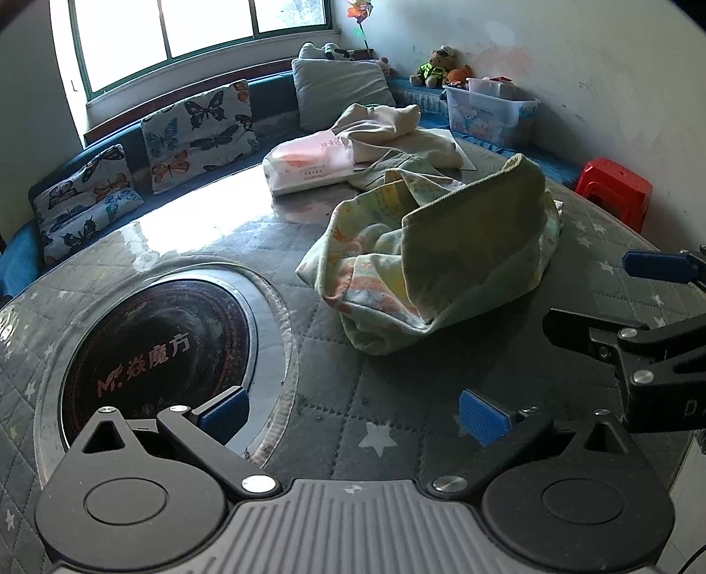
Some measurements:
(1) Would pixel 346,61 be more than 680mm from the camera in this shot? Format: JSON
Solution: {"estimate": true}
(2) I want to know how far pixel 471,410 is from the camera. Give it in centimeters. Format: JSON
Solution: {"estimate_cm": 12.2}
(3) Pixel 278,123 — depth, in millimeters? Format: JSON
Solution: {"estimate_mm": 1625}
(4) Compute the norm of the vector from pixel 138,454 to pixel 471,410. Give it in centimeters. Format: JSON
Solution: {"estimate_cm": 11.6}
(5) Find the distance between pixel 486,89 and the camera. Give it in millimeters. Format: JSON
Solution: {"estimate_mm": 1195}
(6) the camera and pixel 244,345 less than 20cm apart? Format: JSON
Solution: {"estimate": false}
